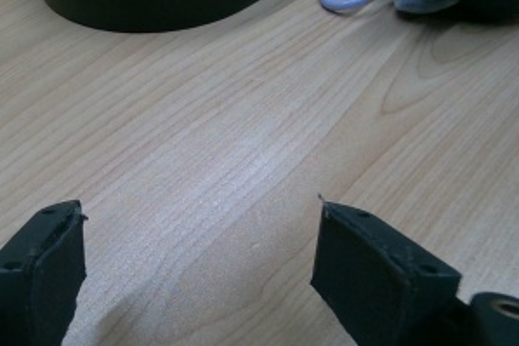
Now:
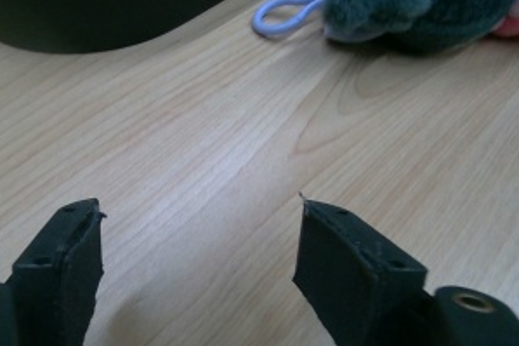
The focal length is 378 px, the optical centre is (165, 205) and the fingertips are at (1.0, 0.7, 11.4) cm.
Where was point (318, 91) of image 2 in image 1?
[395, 58]
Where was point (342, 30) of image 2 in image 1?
[412, 2]
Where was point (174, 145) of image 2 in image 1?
[262, 110]
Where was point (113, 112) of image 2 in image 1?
[200, 81]
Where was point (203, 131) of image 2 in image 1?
[289, 96]
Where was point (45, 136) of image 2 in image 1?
[138, 104]
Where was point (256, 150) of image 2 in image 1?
[343, 111]
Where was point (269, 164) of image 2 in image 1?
[359, 123]
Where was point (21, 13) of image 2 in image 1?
out of view
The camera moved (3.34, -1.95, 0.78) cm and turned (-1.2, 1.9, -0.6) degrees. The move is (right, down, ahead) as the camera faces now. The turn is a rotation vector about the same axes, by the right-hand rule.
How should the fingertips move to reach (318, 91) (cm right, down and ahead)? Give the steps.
In image 1: (395, 58)
Lens distortion: small
With the camera's turn undone = (395, 58) rotated by (1.2, -1.9, 0.6) degrees = (381, 54)
Shift in x = 381 - 318 = 63 px
Pixels from centre = 381 - 165 = 216 px
Depth = (focal length × move right - pixels from centre × move ahead) / shift = (378 × 3.34 - 216 × 0.78) / 63 = (1262.52 - 168.48) / 63 = 1094.04 / 63 = 17.4 cm
Right of the camera = (x - centre x) × depth / focal length = (318 - 165) × 17.4 / 378 = 7.0 cm
Down from the camera = (y - centre y) × depth / focal length = (91 - 205) × 17.4 / 378 = -5.2 cm
From the fingertips = (right, down, depth) - fingertips = (7.0, -5.2, 17.4) - (1.0, 0.7, 11.4) = (6.0, -5.9, 6.0) cm
Would closing now pinch that exact spot? no
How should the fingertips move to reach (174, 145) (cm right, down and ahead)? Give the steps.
In image 1: (262, 110)
Lens distortion: small
With the camera's turn undone = (262, 110) rotated by (1.2, -1.9, 0.6) degrees = (250, 103)
Shift in x = 250 - 174 = 76 px
Pixels from centre = 250 - 165 = 85 px
Depth = (focal length × move right - pixels from centre × move ahead) / shift = (378 × 3.34 - 85 × 0.78) / 76 = (1262.52 - 66.3) / 76 = 1196.22 / 76 = 15.7 cm
Right of the camera = (x - centre x) × depth / focal length = (174 - 165) × 15.7 / 378 = 0.4 cm
Down from the camera = (y - centre y) × depth / focal length = (145 - 205) × 15.7 / 378 = -2.5 cm
From the fingertips = (right, down, depth) - fingertips = (0.4, -2.5, 15.7) - (1.0, 0.7, 11.4) = (-0.6, -3.2, 4.3) cm
Would closing now pinch that exact spot? no
